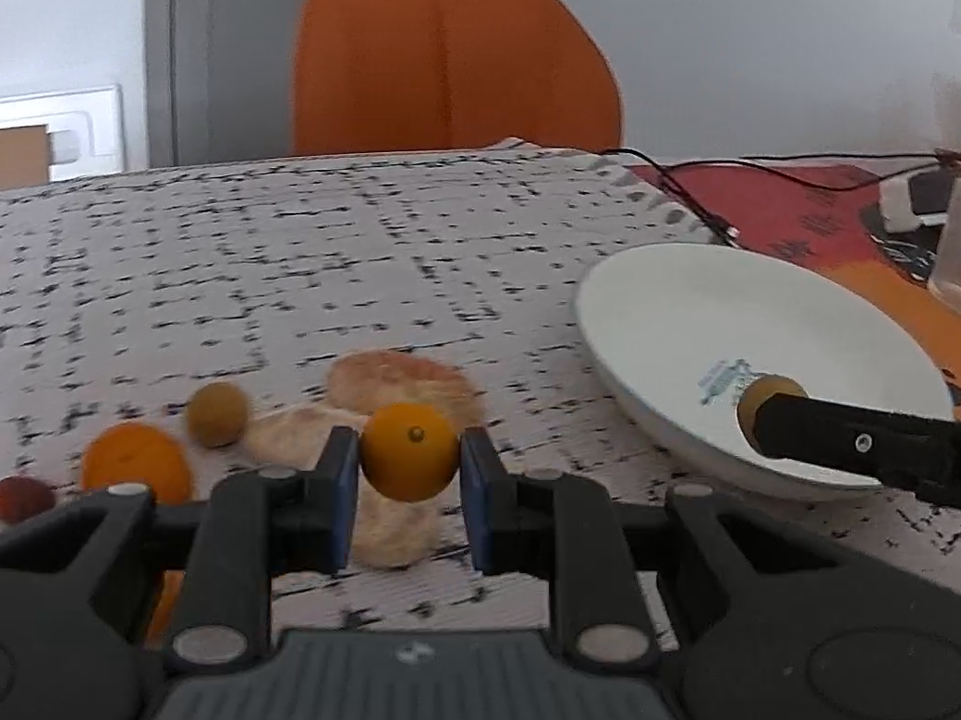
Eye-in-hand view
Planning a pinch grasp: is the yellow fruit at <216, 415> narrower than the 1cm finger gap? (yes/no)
No

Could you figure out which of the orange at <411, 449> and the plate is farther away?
plate

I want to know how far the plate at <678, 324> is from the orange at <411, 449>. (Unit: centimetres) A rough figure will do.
26

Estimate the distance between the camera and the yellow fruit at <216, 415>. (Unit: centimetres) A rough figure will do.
26

